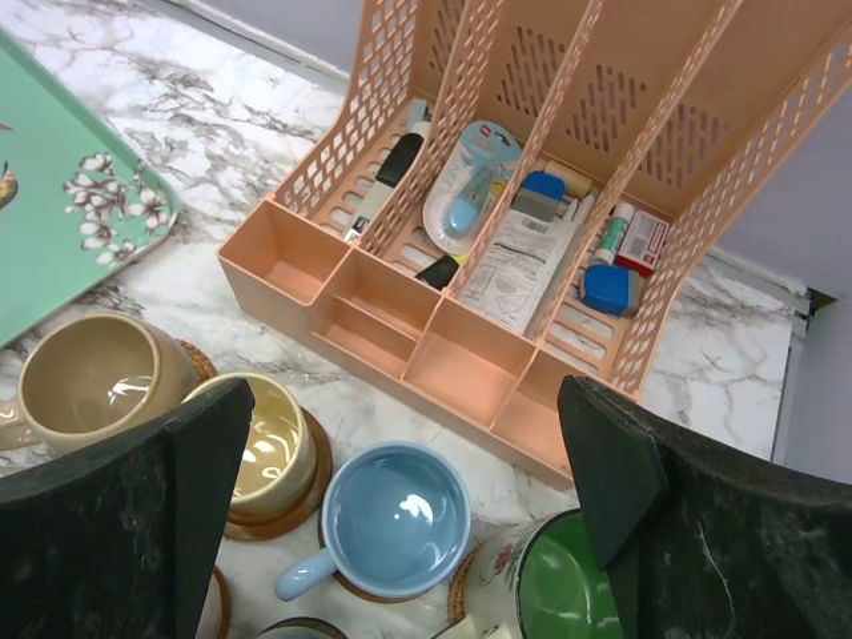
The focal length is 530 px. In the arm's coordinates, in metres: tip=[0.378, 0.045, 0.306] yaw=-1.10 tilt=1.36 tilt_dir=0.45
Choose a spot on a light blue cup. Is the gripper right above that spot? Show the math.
Light blue cup: at (397, 505)
Spot straight below the gripper: (368, 515)
Gap right in the image ≈ 0.021 m
Gap up in the image ≈ 0.007 m
Image right, in the arm's axes = (cos(yaw), sin(yaw)) = (cos(-1.10), sin(-1.10)) = (0.454, -0.891)
Image up, in the arm's axes = (-sin(yaw), cos(yaw)) = (0.891, 0.454)
Move = gap right × image right + gap up × image up = 0.021 × (0.454, -0.891) + 0.007 × (0.891, 0.454) = (0.016, -0.016) m
Goal = tip + move = (0.378, 0.045) + (0.016, -0.016) = (0.394, 0.029) m
Length of the move = √(0.016² + (-0.016)²) = 0.023 m
Lined up (within 0.02 m)? 0.023 ≥ 0.02, so no
